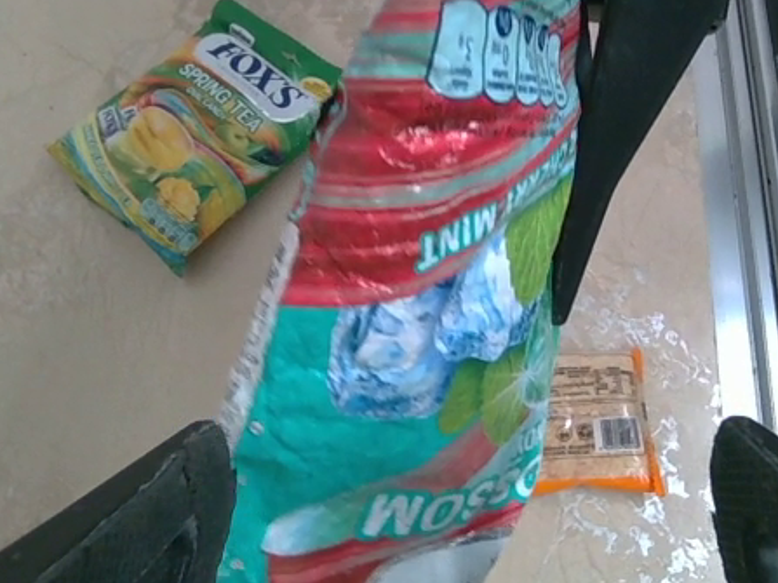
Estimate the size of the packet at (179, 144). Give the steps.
Actual span ≈ 16.1 cm
Edge pixels: (112, 212), (288, 37)
Apparent span = √((288 − 112)² + (212 − 37)²) = 248 px
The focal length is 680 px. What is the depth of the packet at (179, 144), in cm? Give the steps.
Distance from the camera = focal length × actual span / apparent span = 680 × 16.1 / 248 = 44.1 cm
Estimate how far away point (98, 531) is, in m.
0.07
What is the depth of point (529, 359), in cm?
12.5
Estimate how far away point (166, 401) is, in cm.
37.9
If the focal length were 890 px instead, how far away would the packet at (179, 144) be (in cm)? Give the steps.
Distance from the camera = focal length × actual span / apparent span = 890 × 16.1 / 248 = 57.8 cm
